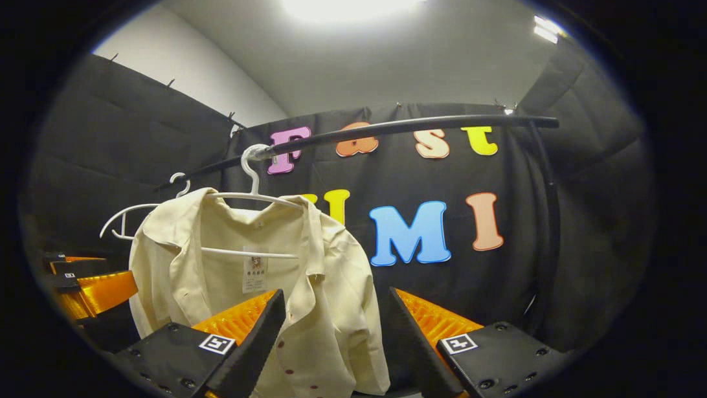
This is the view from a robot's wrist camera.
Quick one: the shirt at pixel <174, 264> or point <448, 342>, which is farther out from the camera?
shirt at pixel <174, 264>

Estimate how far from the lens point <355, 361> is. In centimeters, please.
30.0

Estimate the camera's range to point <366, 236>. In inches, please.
35.3

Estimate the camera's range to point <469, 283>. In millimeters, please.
743

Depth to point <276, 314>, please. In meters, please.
0.116

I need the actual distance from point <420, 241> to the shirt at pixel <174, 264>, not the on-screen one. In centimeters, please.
85.5

